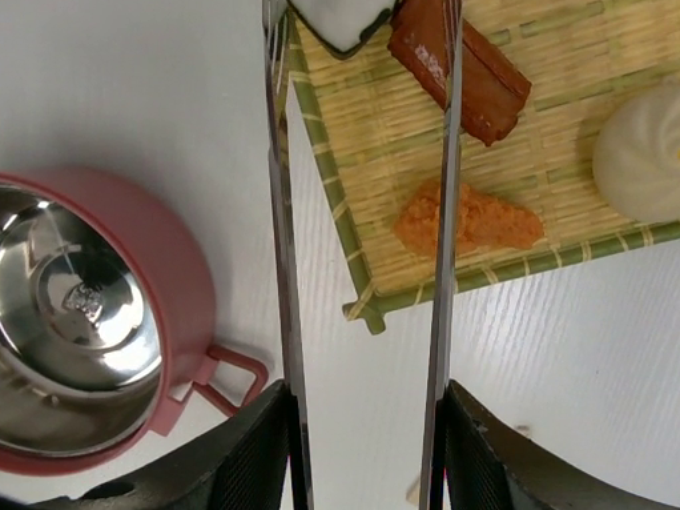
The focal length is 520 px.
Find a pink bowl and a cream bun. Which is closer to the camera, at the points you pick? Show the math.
Pink bowl: at (184, 297), depth ≈ 24.6 cm
Cream bun: at (666, 151), depth ≈ 21.4 cm
Compare the depths: 21.4 < 24.6
Answer: cream bun
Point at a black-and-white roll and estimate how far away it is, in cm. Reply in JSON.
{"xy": [343, 15], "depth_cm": 21.6}
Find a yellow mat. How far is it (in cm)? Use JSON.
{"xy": [576, 57], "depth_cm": 24.0}
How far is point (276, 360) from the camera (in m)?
0.30
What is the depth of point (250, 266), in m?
0.28
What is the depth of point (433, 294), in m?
0.26
